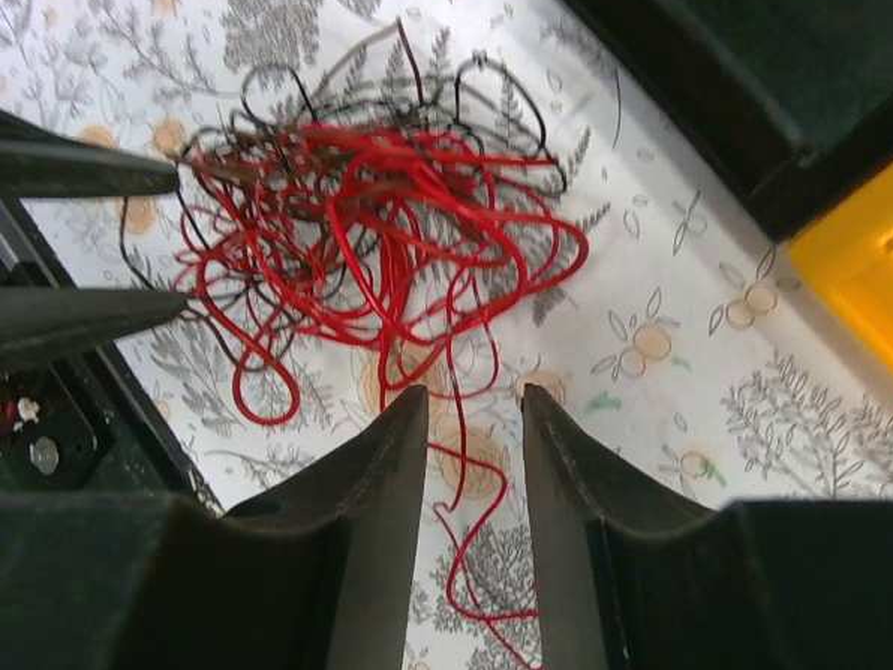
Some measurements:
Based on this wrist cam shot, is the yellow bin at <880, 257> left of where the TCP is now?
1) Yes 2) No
2) No
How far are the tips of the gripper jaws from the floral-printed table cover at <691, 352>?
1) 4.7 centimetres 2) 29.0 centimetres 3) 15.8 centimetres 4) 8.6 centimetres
4) 8.6 centimetres
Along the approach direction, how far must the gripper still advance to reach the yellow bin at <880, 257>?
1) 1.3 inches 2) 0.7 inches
2) 0.7 inches
